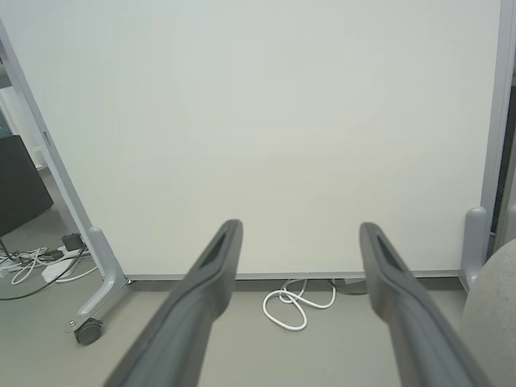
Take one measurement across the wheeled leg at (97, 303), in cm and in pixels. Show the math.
True size ≈ 25.7 cm
Opposite edges: (89, 344), (110, 247)
Size in the image = sqrt((110 - 89)^2 + (344 - 247)^2) = 99 px
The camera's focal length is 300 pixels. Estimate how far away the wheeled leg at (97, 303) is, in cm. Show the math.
Depth = focal length * true size / size in the image = 300 * 25.7 / 99 = 77.9 cm
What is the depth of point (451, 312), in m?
0.678
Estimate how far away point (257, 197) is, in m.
0.680
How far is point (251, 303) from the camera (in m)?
0.802
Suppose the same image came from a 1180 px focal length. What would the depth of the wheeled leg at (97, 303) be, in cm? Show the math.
Depth = focal length * true size / size in the image = 1180 * 25.7 / 99 = 306.3 cm
